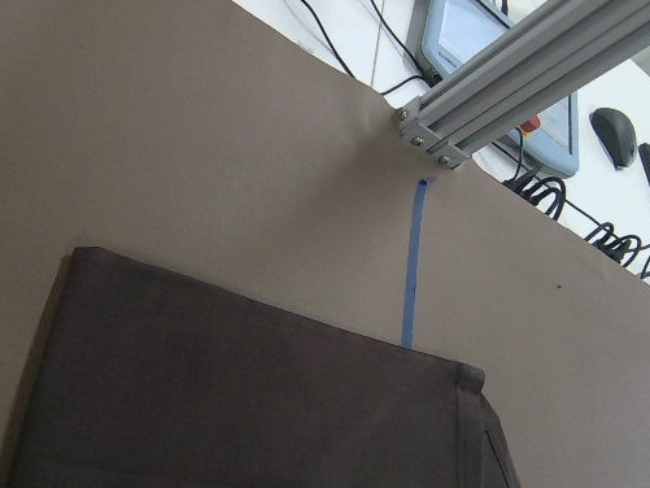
<question>Give me the difference in range between the spot at (581,397) and the spot at (136,70), the first being farther. Use m. Tell me briefly.</question>
<answer>About 0.164 meters.</answer>
<question>Which of the spot at (243,123) and the spot at (249,362) is at the greater distance from the camera? Tell me briefly.</question>
<answer>The spot at (243,123), I'd say.</answer>
<question>Say which is nearer to the lens: the spot at (214,53) or the spot at (44,22). Tell me briefly.</question>
<answer>The spot at (44,22) is closer.</answer>
<question>I'd like the distance from the camera to the spot at (101,88). Use m. Tell me briefly.</question>
<answer>About 0.365 meters.</answer>
<question>I want to know how far the spot at (243,123) is from the spot at (214,53). Use m. Tell me briefly.</question>
<answer>Close to 0.057 meters.</answer>
<question>How far is the spot at (249,362) from the spot at (581,397) (m)? Tell me briefly.</question>
<answer>About 0.342 meters apart.</answer>
